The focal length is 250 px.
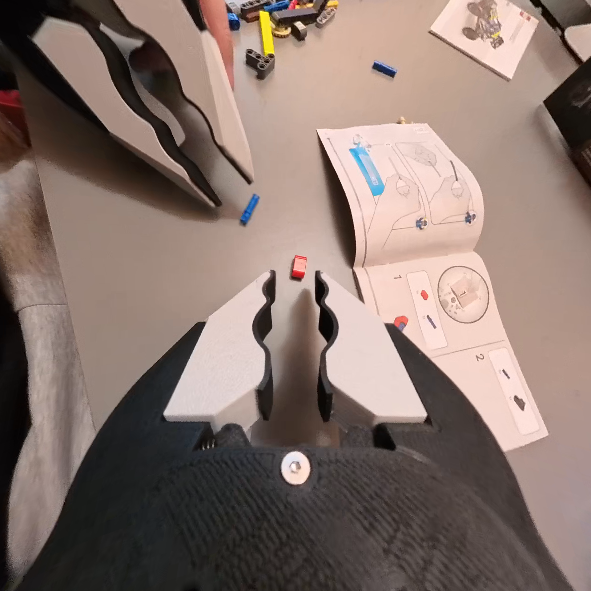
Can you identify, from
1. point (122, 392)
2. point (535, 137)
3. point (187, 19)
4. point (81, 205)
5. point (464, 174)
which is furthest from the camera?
point (535, 137)

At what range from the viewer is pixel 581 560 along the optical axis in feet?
0.488

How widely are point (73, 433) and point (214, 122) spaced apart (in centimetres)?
21.6

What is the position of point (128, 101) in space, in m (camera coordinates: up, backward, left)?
(0.100, -0.128, 0.086)

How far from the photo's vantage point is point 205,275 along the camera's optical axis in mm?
159

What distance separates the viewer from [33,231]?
193 millimetres

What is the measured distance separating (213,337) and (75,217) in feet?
0.470

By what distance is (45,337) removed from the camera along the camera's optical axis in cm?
16.9

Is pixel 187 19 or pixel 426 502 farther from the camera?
pixel 187 19

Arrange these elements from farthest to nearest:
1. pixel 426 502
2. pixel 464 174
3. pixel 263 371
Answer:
pixel 464 174 > pixel 263 371 > pixel 426 502

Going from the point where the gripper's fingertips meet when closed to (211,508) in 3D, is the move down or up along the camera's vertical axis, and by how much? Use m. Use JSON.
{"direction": "down", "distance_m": 0.052}

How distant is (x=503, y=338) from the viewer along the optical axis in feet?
0.595

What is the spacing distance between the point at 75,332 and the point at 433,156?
0.273 metres

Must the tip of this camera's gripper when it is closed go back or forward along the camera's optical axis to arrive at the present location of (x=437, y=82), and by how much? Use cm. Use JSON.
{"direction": "forward", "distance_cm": 9.9}

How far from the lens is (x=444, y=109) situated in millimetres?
242

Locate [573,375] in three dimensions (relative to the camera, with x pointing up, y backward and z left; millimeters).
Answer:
(-59, -183, -206)

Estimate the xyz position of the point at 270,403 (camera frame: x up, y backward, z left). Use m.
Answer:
(-0.035, -0.081, 0.008)

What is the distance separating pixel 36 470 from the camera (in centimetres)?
15.2

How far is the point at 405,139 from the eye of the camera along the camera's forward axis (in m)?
0.206

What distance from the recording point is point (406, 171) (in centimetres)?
18.5

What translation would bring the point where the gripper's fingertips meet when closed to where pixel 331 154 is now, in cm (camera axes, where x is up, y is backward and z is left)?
(9.5, -3.9, -2.8)

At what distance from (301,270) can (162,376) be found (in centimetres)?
10.8

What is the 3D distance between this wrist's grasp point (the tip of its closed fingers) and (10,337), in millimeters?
189

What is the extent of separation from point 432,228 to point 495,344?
0.313 ft

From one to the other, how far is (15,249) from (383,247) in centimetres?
26.7

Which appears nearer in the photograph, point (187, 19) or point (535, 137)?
point (187, 19)

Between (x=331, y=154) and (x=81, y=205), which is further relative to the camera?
(x=331, y=154)
